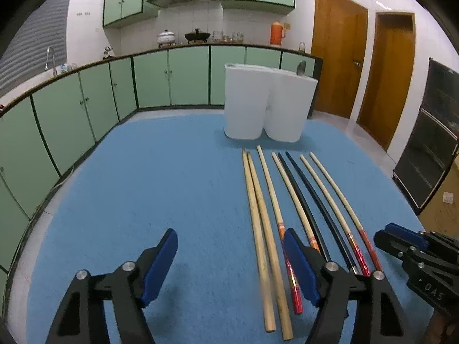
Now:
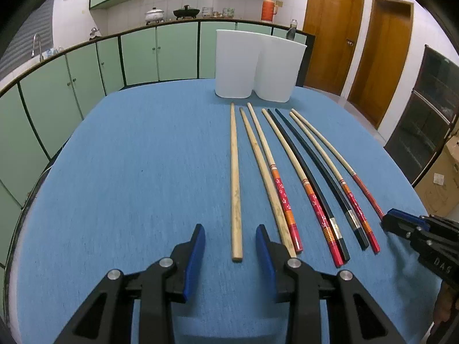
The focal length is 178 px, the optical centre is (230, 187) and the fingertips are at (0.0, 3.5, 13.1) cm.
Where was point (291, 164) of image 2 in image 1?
[300, 220]
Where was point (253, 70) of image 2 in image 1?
[263, 110]
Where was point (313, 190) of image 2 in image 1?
[319, 249]
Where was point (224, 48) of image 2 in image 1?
[234, 88]
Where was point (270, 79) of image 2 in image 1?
[281, 119]
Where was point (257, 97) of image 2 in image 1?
[267, 137]
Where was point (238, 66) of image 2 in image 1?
[248, 106]
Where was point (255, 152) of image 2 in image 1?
[264, 209]
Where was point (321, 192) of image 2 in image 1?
[327, 250]
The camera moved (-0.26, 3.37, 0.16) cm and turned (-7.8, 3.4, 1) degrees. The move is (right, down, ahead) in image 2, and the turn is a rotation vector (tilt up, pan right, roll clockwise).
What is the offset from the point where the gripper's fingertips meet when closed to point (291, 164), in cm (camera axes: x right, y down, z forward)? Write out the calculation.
Same point in image 1: (300, 220)
Lens distortion: too large to triangulate
Estimated depth ≈ 18.1 cm
Right of the camera ≈ 6.5 cm
Down from the camera ≈ -2.4 cm
From the fingertips = (right, down, depth) - fingertips = (6.5, -2.4, 18.1) - (0.0, 3.5, 13.1) = (6.5, -5.9, 5.0) cm
Would closing now pinch that exact spot? no
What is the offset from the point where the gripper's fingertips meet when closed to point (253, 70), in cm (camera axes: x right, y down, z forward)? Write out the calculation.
Same point in image 1: (263, 110)
Lens distortion: too large to triangulate
Estimated depth ≈ 24.5 cm
Right of the camera ≈ 3.7 cm
Down from the camera ≈ -19.2 cm
From the fingertips = (right, down, depth) - fingertips = (3.7, -19.2, 24.5) - (0.0, 3.5, 13.1) = (3.7, -22.7, 11.4) cm
Would closing now pinch that exact spot? no
